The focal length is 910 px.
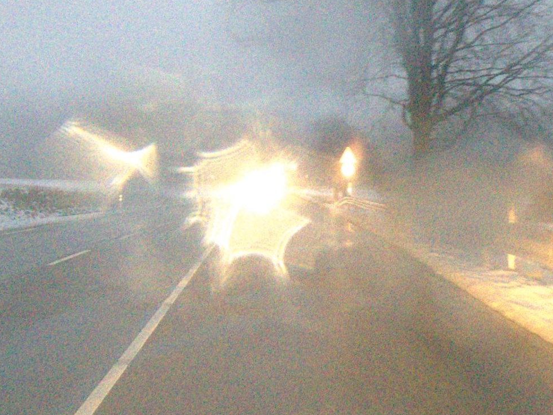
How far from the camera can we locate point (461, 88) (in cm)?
2692

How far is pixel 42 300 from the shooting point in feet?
40.1

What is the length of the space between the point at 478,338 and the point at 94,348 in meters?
3.56

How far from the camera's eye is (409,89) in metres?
27.2

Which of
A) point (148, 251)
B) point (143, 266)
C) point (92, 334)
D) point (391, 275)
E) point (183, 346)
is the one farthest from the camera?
point (148, 251)

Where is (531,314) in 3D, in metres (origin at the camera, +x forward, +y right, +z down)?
(9.35, 2.64, 1.06)

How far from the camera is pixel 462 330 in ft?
29.3

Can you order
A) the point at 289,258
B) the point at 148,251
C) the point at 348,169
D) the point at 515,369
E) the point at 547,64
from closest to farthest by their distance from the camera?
the point at 515,369
the point at 289,258
the point at 148,251
the point at 547,64
the point at 348,169

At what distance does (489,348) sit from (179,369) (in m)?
2.72

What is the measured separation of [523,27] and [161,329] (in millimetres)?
16868

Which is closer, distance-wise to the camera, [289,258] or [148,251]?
[289,258]

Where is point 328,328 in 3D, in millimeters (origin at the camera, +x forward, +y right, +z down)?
(9310, 536, 1165)

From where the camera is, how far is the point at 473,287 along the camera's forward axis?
12017mm

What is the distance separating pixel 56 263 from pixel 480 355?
10.3 meters

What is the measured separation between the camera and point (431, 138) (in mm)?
28119

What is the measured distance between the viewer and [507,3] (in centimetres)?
2405

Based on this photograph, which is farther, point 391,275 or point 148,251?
point 148,251

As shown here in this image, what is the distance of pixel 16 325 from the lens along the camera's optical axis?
10051 mm

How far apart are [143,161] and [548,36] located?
79.5ft

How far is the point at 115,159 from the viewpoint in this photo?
45136 millimetres

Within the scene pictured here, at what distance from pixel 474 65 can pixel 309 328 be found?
20.6m

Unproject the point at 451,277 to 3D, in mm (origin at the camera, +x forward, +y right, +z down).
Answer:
(13450, 2587, 989)

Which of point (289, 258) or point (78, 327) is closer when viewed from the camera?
point (78, 327)
